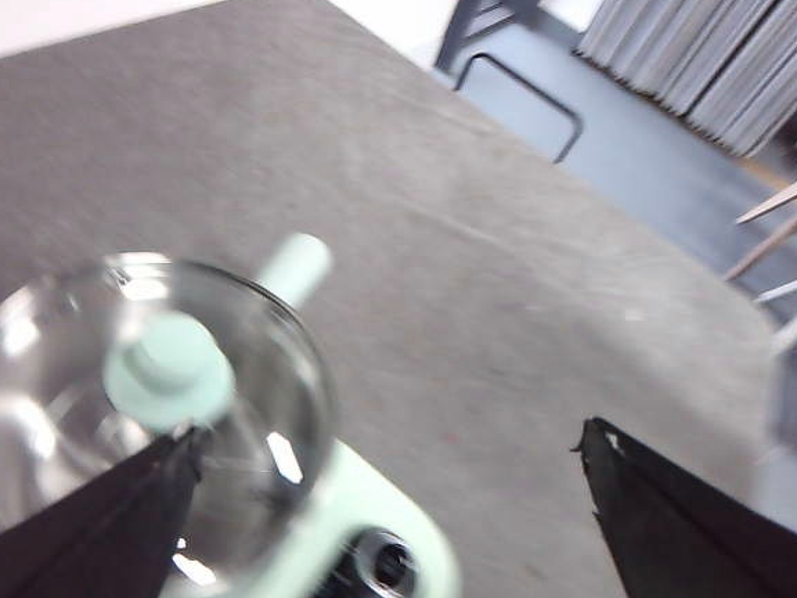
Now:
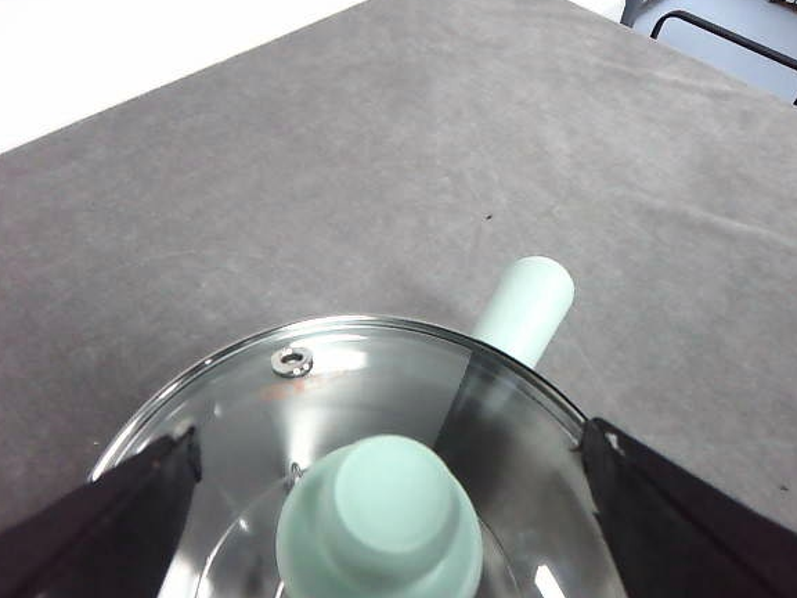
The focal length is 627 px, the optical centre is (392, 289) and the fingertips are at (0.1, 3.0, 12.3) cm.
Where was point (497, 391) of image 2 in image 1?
[259, 315]
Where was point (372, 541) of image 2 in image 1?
[163, 366]
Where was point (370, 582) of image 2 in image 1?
[158, 390]
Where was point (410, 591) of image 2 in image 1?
[181, 396]
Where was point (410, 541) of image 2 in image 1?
[184, 369]
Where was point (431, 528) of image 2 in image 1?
[197, 363]
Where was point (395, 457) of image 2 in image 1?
[182, 327]
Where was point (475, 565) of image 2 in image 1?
[222, 388]
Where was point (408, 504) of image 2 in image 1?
[186, 349]
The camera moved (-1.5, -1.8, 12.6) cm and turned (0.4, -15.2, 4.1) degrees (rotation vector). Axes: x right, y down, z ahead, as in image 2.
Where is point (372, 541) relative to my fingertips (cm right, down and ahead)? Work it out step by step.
Match in image 1: (163, 366)
Lens distortion: small
With the camera's turn undone = (163, 366) rotated by (-0.4, 15.2, -4.1) degrees = (344, 376)
Disparity in y = 376 − 541 = -165 px
Pixels from centre = 376 − 289 = 87 px
Depth = (focal length × move down − pixels from centre × move ahead) / disparity = (627 × (-1.8) − 87 × 12.6) / (-165) = (-1128.6 − 1096.2) / (-165) = -2224.8 / (-165) = 13.5 cm
Right of the camera = (x − centre x) × depth / focal length = (372 − 392) × 13.5 / 627 = -0.4 cm
Down from the camera = (y − centre y) × depth / focal length = (541 − 289) × 13.5 / 627 = 5.4 cm
Offset = (right, down, depth) − fingertips = (-0.4, 5.4, 13.5) − (0.1, 3.0, 12.3) = (-0.5, 2.4, 1.2) cm
Is that point where the fingertips would close? no
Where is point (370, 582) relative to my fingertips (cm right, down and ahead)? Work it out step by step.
Match in image 1: (158, 390)
Lens distortion: small
With the camera's turn undone = (158, 390) rotated by (-0.4, 15.2, -4.1) degrees = (341, 398)
Disparity in y = 398 − 582 = -184 px
Pixels from centre = 398 − 289 = 109 px
Depth = (focal length × move down − pixels from centre × move ahead) / disparity = (627 × (-1.8) − 109 × 12.6) / (-184) = (-1128.6 − 1373.4) / (-184) = -2502 / (-184) = 13.6 cm
Right of the camera = (x − centre x) × depth / focal length = (370 − 392) × 13.6 / 627 = -0.5 cm
Down from the camera = (y − centre y) × depth / focal length = (582 − 289) × 13.6 / 627 = 6.4 cm
Offset = (right, down, depth) − fingertips = (-0.5, 6.4, 13.6) − (0.1, 3.0, 12.3) = (-0.6, 3.4, 1.3) cm
Is that point where the fingertips would close? no
